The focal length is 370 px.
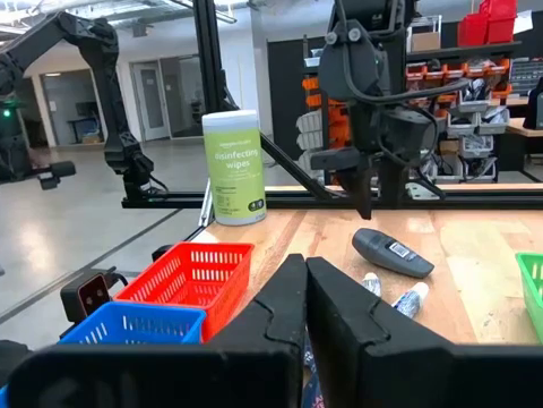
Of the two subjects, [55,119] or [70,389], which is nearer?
[70,389]

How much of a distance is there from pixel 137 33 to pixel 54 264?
340.7cm

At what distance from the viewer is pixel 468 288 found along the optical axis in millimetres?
440

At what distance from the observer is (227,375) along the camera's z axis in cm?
3.4

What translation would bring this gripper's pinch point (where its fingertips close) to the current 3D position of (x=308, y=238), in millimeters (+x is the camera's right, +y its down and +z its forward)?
(53, 39, 515)

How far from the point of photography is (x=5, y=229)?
10.502ft

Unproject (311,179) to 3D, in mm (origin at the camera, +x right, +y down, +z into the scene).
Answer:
(83, -51, 768)

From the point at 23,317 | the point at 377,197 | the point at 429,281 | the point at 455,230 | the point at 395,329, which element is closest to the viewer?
the point at 395,329

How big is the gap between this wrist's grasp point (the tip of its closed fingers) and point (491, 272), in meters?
0.458

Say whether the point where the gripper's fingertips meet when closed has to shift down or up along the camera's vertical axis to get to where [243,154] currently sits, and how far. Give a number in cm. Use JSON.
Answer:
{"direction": "up", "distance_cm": 10.9}

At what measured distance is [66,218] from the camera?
3.359 meters

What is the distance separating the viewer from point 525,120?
6.764ft

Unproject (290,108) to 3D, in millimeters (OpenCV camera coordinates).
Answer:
(185, -954, 3666)

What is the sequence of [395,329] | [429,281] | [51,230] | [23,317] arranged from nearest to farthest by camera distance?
[395,329] < [429,281] < [23,317] < [51,230]

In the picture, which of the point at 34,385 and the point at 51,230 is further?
the point at 51,230

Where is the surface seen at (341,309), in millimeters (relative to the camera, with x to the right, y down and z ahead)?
(13, 20, 69)

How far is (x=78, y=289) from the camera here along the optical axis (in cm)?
40.7

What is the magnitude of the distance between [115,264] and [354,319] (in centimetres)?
258.8

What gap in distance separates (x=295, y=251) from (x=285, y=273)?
19.46 inches

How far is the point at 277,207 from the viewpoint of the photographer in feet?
2.592

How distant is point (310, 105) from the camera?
2.576 meters

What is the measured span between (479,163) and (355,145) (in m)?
2.129

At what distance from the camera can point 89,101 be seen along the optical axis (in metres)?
4.641

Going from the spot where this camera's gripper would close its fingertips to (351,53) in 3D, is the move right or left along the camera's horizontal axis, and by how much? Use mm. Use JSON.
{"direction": "right", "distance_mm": 71}

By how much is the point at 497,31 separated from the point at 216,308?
222.4 centimetres

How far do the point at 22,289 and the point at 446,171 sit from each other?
8.820ft

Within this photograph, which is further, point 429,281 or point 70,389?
point 429,281
